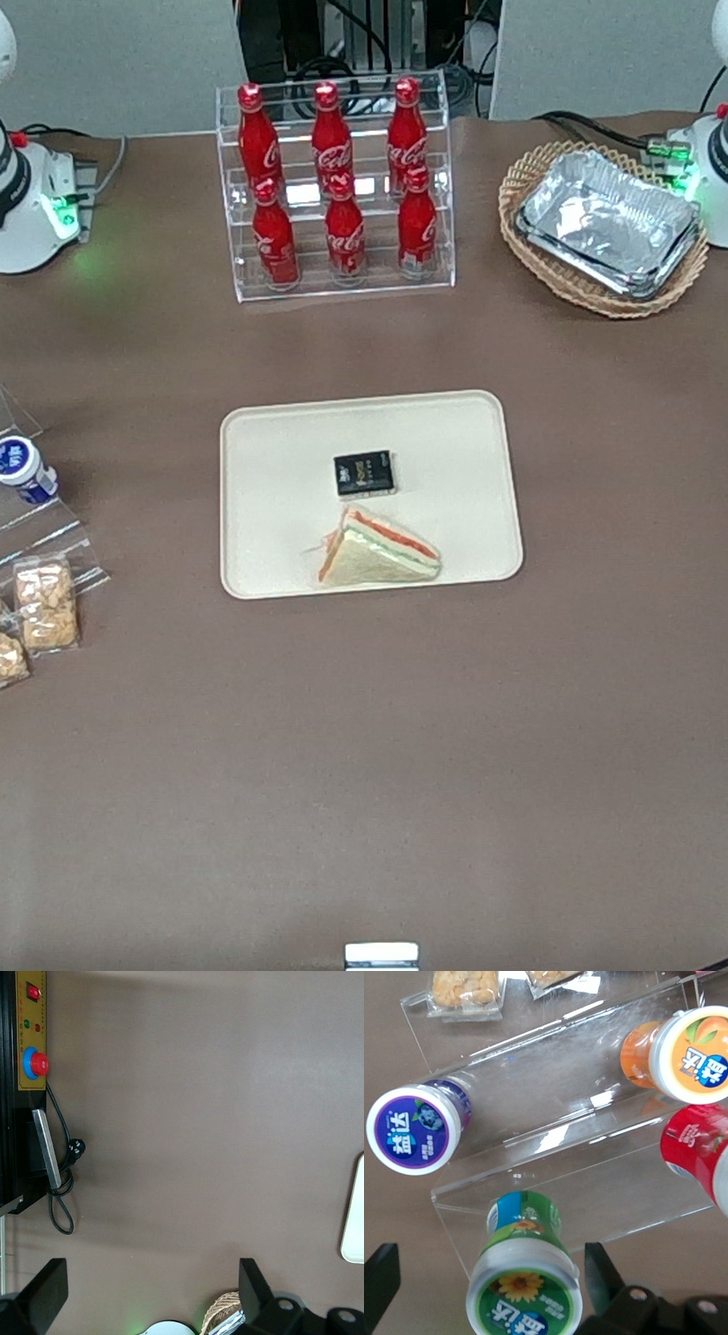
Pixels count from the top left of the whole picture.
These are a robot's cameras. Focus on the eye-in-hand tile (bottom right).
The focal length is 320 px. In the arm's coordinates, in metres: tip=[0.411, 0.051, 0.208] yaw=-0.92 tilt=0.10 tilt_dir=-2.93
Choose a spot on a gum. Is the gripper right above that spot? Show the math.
Gum: pixel (523, 1290)
Spot straight below the gripper: (494, 1246)
Gap right in the image ≈ 0.013 m
Gap up in the image ≈ -0.014 m
Image right, in the arm's axes = (cos(yaw), sin(yaw)) = (cos(-0.92), sin(-0.92)) = (0.606, -0.796)
Image up, in the arm's axes = (-sin(yaw), cos(yaw)) = (0.796, 0.606)
Move = gap right · image right + gap up · image up = 0.013 · (0.606, -0.796) + (-0.014) · (0.796, 0.606) = (-0.003, -0.019) m
Target = tip + move = (0.411, 0.051) + (-0.003, -0.019) = (0.408, 0.032) m
Distance to move = √((-0.003)² + (-0.019)²) = 0.019 m
Lined up (within 0.02 m)? 0.019 < 0.02, so yes
